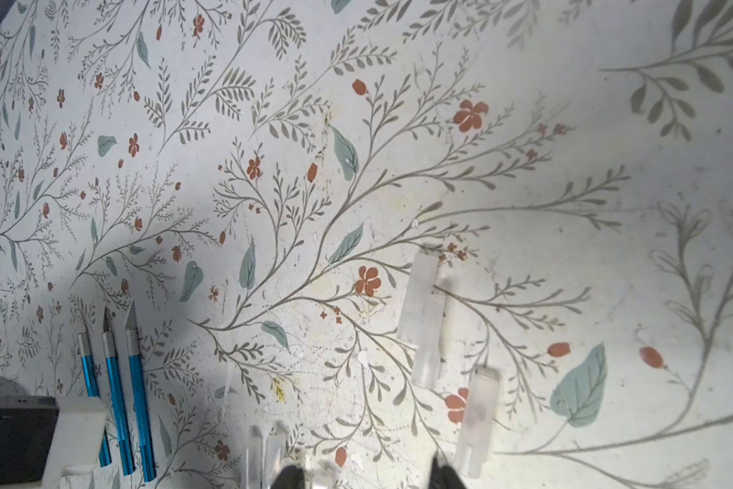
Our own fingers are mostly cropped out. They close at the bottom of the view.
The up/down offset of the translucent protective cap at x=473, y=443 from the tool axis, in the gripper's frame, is 2 inches down.
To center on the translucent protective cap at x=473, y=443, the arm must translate right.
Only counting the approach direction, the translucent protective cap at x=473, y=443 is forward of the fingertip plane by 2 inches.
